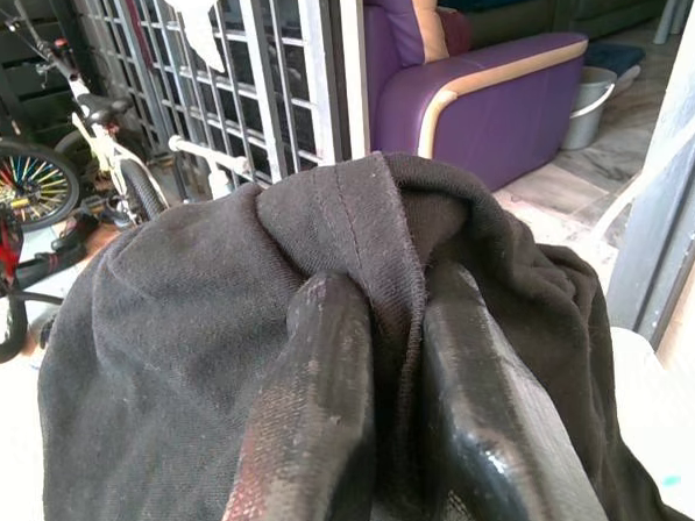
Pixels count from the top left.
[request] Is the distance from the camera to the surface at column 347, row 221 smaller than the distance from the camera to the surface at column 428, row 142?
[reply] yes
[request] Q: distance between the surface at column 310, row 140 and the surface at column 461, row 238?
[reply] It comes to 107.4 cm.
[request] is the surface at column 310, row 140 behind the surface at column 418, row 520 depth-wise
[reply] yes
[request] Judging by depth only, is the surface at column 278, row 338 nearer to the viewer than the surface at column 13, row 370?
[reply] yes
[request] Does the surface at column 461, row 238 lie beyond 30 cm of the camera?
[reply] no
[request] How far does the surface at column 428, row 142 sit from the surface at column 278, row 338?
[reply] About 125.8 cm apart.
